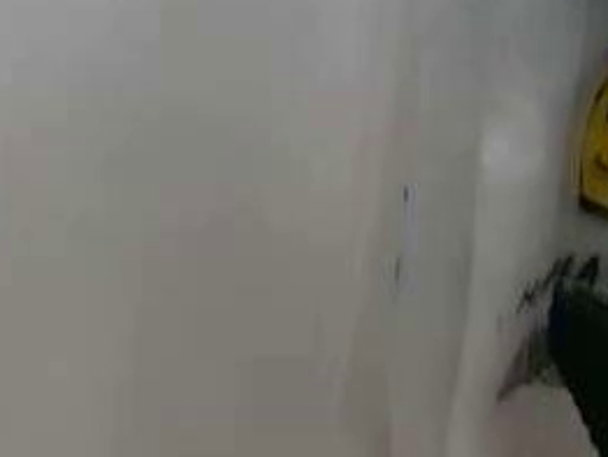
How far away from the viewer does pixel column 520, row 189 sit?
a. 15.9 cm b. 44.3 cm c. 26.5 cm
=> b
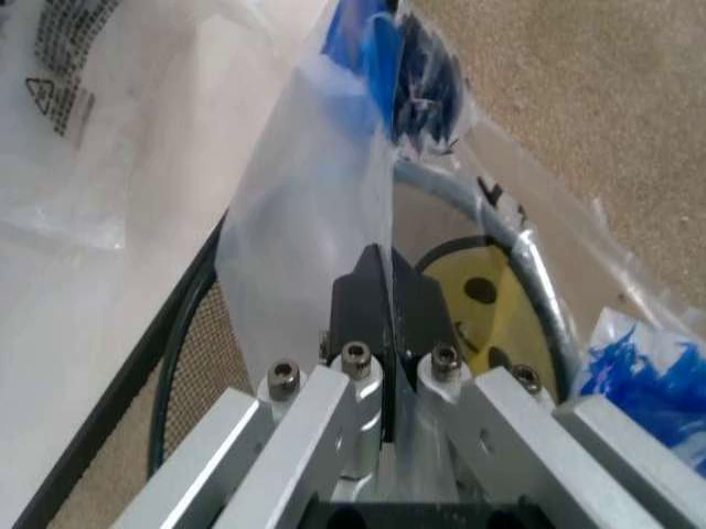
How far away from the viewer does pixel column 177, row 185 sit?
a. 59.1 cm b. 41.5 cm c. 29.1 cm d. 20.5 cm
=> b
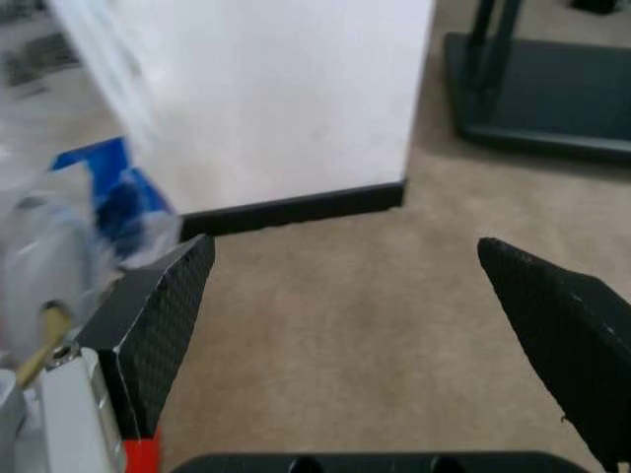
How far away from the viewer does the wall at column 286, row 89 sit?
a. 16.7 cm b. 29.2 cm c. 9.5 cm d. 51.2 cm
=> d
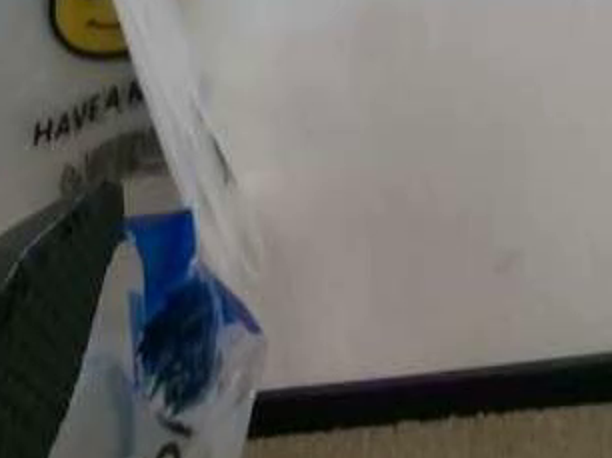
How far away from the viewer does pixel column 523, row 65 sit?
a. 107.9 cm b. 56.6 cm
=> b
